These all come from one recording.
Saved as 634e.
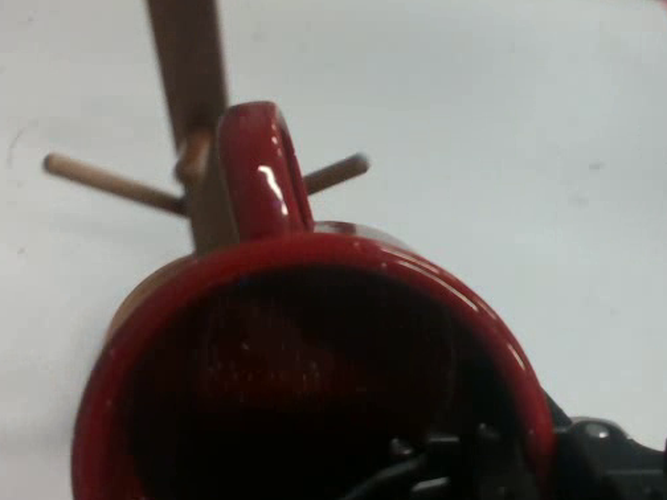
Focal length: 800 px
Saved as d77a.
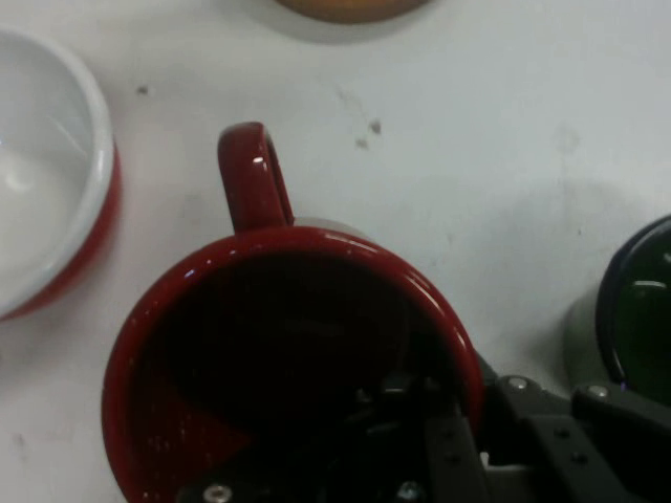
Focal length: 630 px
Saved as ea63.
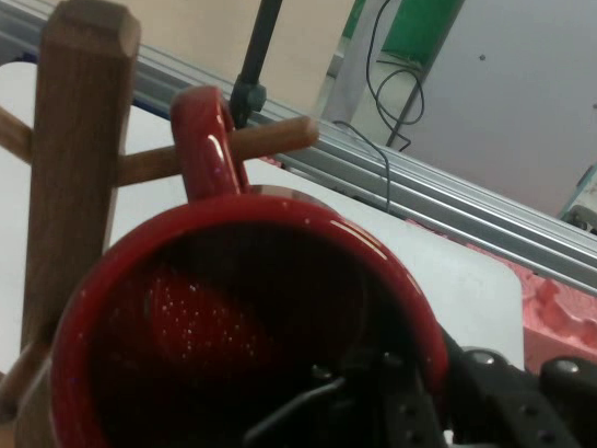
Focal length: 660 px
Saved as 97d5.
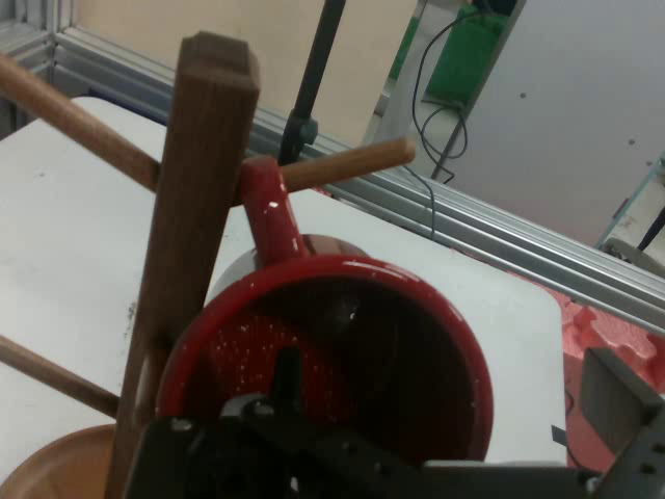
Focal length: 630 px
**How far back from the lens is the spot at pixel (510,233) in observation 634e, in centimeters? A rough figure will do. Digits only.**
53

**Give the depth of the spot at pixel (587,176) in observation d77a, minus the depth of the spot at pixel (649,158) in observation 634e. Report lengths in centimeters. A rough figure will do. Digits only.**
-28

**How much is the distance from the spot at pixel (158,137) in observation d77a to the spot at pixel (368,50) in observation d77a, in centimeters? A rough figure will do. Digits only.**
12

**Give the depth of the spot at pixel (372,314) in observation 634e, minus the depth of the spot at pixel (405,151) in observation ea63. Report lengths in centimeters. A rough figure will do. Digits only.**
-91

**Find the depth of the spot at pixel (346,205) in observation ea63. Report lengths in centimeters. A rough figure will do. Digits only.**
69

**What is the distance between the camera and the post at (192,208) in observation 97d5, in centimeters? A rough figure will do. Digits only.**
19

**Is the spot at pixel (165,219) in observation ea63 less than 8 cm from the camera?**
No

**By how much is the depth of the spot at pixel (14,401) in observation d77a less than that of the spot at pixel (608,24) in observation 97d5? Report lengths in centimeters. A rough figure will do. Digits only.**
60

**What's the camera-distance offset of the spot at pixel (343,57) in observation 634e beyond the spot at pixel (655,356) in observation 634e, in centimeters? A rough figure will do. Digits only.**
16

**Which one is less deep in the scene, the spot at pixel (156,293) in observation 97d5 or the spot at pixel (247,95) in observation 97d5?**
spot at pixel (247,95) in observation 97d5

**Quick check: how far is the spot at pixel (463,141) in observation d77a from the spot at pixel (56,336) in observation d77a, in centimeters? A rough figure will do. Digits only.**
22

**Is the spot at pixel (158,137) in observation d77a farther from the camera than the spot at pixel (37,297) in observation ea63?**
Yes

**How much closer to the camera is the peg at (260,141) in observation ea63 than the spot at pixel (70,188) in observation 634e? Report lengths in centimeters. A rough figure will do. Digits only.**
36

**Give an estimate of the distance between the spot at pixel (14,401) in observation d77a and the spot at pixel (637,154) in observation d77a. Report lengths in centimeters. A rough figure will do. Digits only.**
32

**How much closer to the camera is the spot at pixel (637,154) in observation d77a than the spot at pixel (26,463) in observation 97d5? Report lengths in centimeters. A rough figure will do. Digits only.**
6

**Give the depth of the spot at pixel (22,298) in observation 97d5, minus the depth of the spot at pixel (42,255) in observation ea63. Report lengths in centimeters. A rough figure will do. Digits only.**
27

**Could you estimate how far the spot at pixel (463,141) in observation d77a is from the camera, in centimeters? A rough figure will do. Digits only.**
32

